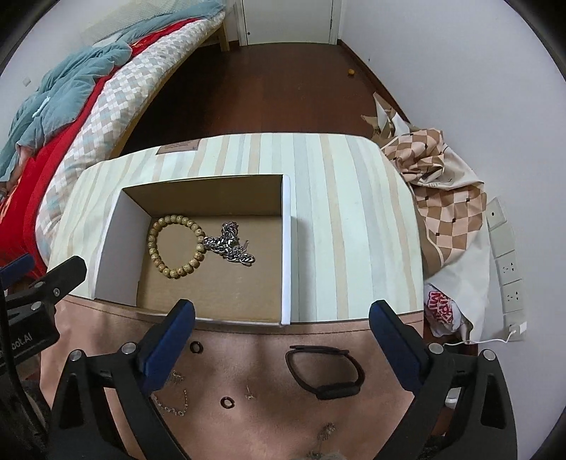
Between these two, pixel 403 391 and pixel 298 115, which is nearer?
pixel 403 391

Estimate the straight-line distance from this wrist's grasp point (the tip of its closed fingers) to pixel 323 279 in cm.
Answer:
9.3

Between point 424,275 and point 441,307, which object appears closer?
point 441,307

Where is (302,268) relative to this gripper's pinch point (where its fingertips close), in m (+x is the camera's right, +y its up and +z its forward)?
(0.020, 0.009, 0.088)

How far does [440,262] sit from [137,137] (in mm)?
1457

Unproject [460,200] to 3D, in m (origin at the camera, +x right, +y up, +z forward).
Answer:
(0.513, 0.114, 0.462)

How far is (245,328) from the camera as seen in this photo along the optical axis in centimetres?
19.6

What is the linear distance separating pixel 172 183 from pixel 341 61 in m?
1.805

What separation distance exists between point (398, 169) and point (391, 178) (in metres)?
0.285

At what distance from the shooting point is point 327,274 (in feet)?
0.702

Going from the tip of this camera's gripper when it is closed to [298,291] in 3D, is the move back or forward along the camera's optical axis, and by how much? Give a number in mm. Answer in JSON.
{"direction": "forward", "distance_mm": 79}

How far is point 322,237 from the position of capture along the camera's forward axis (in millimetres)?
228

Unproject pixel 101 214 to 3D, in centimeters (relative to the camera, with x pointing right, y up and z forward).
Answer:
(-27.5, 3.9, 24.6)

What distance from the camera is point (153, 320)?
0.197 m

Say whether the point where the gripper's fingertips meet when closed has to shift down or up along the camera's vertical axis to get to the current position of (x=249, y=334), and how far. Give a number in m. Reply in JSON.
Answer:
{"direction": "down", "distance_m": 0.053}

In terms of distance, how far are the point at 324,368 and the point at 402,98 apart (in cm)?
122.5

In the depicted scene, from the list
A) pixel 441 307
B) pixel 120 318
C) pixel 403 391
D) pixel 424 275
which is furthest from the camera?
pixel 424 275

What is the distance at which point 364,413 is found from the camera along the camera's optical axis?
0.518 ft

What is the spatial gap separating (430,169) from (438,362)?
0.618 meters

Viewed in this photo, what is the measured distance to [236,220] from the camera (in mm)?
235

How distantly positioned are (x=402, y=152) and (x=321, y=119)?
0.601 meters

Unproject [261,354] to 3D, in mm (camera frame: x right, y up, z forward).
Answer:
(-19, -108, 186)

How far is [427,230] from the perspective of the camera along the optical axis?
1.557ft

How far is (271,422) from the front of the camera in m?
0.159

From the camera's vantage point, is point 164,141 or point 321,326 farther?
point 164,141

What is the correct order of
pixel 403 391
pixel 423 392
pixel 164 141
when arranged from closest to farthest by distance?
pixel 423 392 < pixel 403 391 < pixel 164 141

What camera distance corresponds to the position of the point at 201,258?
8.54 inches
